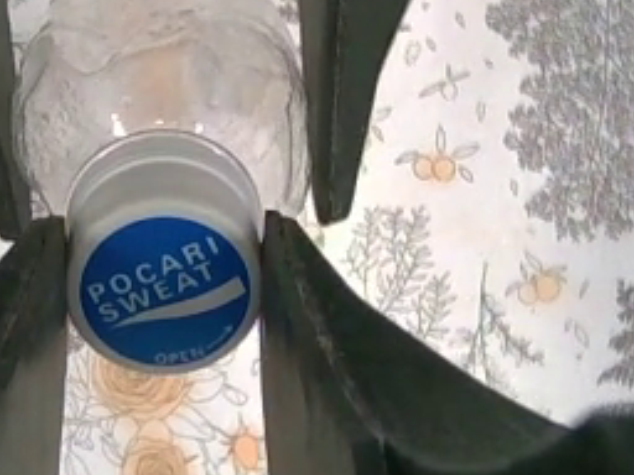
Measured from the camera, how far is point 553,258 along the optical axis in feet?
1.321

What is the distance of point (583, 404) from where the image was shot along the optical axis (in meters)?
0.404

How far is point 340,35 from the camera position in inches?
6.30

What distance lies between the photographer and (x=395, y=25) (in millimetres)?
161

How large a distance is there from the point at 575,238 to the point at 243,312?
28.2 cm

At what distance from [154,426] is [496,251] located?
0.502ft

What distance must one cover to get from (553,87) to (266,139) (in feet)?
0.833

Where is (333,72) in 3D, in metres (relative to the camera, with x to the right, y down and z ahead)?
(0.003, -0.028, 0.167)

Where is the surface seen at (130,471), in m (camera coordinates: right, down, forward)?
(-0.076, 0.093, 0.397)

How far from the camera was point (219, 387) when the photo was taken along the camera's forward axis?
39.8 centimetres

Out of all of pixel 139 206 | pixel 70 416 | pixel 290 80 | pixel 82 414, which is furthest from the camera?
pixel 82 414

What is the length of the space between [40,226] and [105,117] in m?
0.034

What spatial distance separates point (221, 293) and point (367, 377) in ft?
0.183

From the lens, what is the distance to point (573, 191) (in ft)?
1.321

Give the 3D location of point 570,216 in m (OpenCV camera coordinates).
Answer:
(0.099, -0.009, 0.403)

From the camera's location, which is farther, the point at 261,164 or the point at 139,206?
the point at 261,164

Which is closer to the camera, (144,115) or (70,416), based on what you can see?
(70,416)

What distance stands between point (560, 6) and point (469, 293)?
121 millimetres

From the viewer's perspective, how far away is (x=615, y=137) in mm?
403

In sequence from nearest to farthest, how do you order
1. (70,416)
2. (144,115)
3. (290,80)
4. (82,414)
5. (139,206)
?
1. (70,416)
2. (139,206)
3. (144,115)
4. (290,80)
5. (82,414)

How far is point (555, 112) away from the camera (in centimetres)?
40.2

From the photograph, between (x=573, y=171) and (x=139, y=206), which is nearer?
(x=139, y=206)

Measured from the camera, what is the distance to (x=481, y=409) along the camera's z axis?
81 mm
